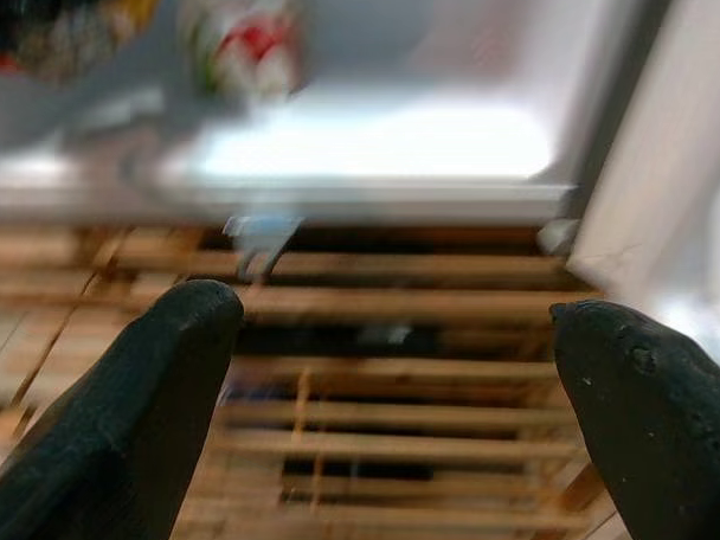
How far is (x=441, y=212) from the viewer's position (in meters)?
0.271

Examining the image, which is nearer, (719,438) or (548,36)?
(719,438)

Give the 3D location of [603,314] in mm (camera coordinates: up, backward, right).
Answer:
(-8, -83, 42)

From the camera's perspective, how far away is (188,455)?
0.081m

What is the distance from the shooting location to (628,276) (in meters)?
0.202

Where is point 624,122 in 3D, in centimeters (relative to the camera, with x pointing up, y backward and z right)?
(6.2, -20.3, 11.2)

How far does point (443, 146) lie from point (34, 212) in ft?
0.834

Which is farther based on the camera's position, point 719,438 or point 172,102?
point 172,102

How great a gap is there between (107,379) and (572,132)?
9.68 inches

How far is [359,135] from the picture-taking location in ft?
1.037

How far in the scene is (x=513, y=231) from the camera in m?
0.279

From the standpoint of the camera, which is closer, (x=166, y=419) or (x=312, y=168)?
(x=166, y=419)

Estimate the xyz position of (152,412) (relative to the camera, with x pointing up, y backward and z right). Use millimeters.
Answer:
(-18, -62, -27)

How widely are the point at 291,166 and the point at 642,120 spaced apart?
185 millimetres

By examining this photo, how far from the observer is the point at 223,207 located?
0.278 meters

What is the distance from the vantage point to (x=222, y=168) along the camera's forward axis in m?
0.294

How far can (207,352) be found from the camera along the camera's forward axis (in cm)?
8.3

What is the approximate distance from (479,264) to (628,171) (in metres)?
0.096

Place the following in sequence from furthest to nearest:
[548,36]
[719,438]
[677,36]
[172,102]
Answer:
[172,102] → [548,36] → [677,36] → [719,438]

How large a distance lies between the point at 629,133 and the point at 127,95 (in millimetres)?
332

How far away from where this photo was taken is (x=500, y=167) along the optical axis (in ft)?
0.900

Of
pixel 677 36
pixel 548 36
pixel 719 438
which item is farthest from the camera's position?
pixel 548 36

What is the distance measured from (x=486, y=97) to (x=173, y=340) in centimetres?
32.2
